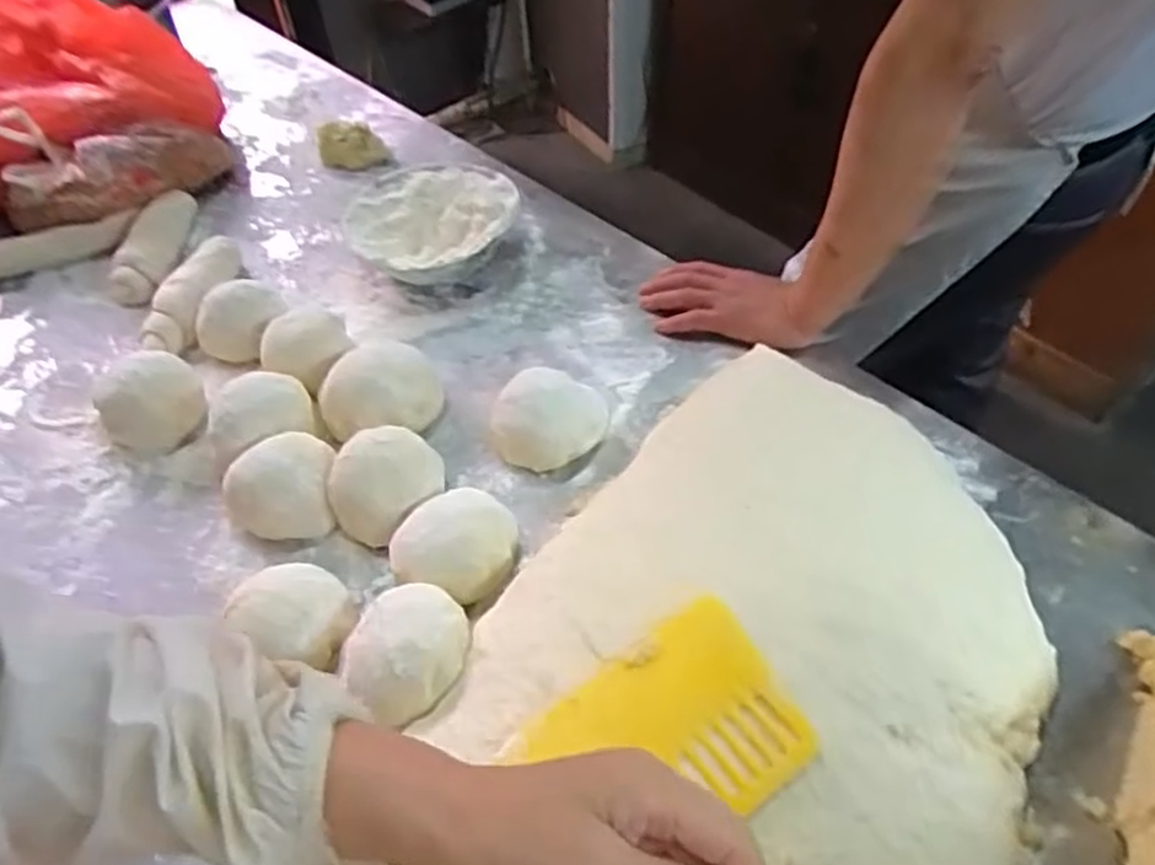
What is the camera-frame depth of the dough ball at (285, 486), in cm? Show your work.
Edge pixels: (222, 484), (327, 484)
True size across the view ≈ 8.5 cm
Size in the image = 327 - 222 = 105 px
Focal length ≈ 820 px
Distance = focal length * true size / size in the image = 820 * 8.5 / 105 = 66.4 cm
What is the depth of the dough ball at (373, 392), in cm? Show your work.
Edge pixels: (318, 392), (444, 392)
True size across the view ≈ 11.4 cm
Size in the image = 444 - 318 = 126 px
Distance = focal length * true size / size in the image = 820 * 11.4 / 126 = 74.2 cm
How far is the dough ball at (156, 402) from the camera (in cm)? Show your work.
Edge pixels: (92, 402), (207, 403)
True size across the view ≈ 10.3 cm
Size in the image = sqrt((207 - 92)^2 + (403 - 402)^2) = 115 px
Distance = focal length * true size / size in the image = 820 * 10.3 / 115 = 73.4 cm
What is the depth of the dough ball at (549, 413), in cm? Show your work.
Edge pixels: (489, 420), (609, 419)
True size across the view ≈ 10.5 cm
Size in the image = sqrt((609 - 489)^2 + (420 - 419)^2) = 120 px
Distance = focal length * true size / size in the image = 820 * 10.5 / 120 = 71.8 cm
